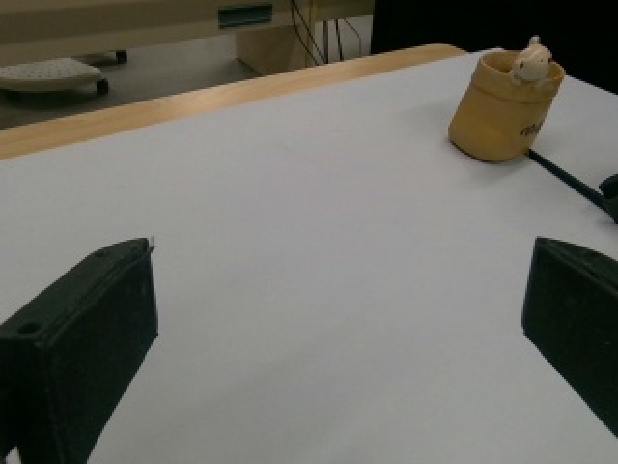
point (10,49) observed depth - 111.7 centimetres
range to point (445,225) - 31.7 centimetres
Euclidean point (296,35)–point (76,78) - 86.9 centimetres
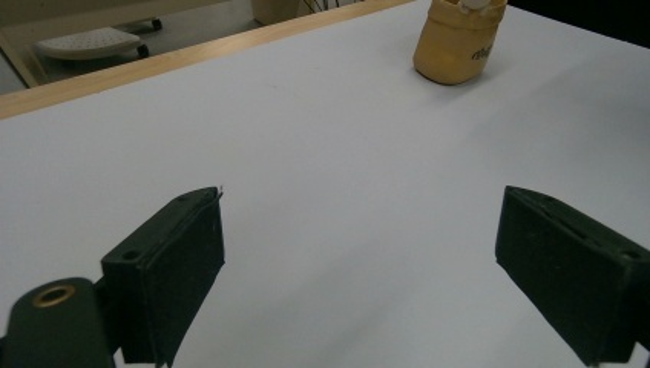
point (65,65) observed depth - 155.8 centimetres
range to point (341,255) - 21.1 centimetres
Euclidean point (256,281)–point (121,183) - 13.9 centimetres
